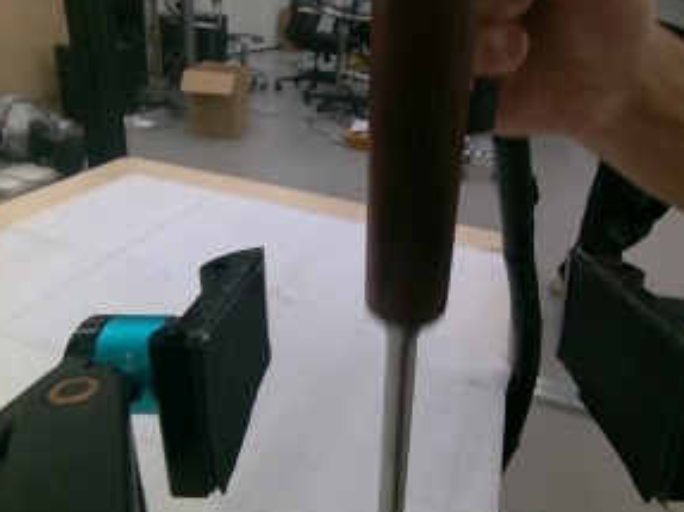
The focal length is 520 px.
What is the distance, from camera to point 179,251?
0.528 m

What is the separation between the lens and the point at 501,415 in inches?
14.09

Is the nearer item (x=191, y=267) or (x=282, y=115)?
(x=191, y=267)

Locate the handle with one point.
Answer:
[420,155]

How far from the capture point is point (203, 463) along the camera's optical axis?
2.94 inches

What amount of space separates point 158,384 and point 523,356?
1.003ft

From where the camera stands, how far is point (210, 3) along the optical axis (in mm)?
3636

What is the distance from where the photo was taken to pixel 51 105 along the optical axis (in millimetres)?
3117

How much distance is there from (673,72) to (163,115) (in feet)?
11.700

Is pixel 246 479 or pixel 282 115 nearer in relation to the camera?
pixel 246 479

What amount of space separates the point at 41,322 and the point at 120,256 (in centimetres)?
11.4

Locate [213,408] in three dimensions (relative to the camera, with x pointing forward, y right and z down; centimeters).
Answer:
(7.4, -1.8, 2.2)

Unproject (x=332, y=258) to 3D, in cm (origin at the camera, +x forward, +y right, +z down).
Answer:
(54.4, -0.9, 0.3)

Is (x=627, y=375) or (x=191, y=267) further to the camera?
(x=191, y=267)

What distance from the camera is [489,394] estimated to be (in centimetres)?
37.7

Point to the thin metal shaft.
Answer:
[396, 429]

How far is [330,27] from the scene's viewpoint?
13.533 feet

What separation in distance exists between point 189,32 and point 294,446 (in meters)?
3.709

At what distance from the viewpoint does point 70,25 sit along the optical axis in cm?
133.3
